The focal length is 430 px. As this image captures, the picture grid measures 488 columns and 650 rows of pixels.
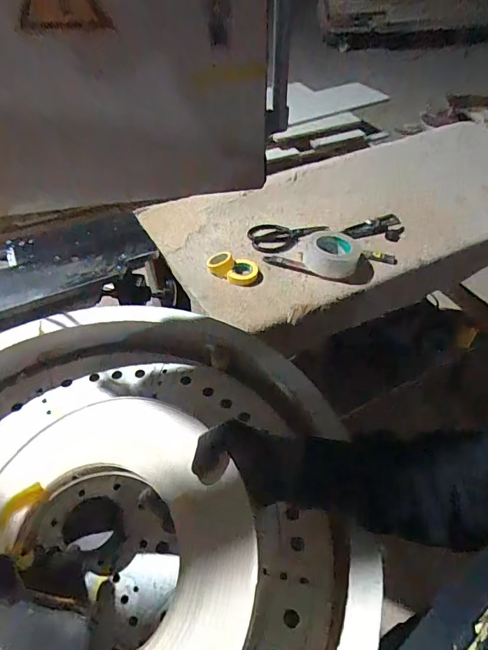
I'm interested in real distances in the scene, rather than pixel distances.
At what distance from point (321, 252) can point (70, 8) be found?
633mm

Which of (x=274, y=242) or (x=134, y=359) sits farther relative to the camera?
(x=274, y=242)

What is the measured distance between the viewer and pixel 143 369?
72.1 centimetres

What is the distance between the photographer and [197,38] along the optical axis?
0.410m

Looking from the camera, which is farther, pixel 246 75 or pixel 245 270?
pixel 245 270

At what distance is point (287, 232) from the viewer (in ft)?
3.425

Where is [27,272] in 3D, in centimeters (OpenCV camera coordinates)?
(-43.4, -10.5, 86.5)

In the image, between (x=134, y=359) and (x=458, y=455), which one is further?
(x=134, y=359)

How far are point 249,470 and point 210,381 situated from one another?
0.262 m

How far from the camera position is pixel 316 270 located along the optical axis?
922 mm

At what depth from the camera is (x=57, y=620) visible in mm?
370

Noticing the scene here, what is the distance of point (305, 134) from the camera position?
2719 millimetres

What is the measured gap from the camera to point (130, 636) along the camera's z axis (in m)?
0.472

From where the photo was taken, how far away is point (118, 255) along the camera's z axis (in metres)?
0.901

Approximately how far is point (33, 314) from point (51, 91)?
487mm

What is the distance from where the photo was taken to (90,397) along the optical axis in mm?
682

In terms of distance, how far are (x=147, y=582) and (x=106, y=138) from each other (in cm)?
52.1

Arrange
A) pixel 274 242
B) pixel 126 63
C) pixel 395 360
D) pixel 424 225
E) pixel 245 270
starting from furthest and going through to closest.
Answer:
pixel 395 360 > pixel 424 225 > pixel 274 242 > pixel 245 270 > pixel 126 63

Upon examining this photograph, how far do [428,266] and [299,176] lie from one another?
44.8 centimetres

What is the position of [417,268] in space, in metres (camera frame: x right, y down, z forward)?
(0.403, -0.131, 1.005)

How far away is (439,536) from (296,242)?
0.724m

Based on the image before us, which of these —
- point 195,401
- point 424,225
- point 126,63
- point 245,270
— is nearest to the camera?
point 126,63

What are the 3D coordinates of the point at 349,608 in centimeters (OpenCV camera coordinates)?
(10.4, 28.0, 42.5)
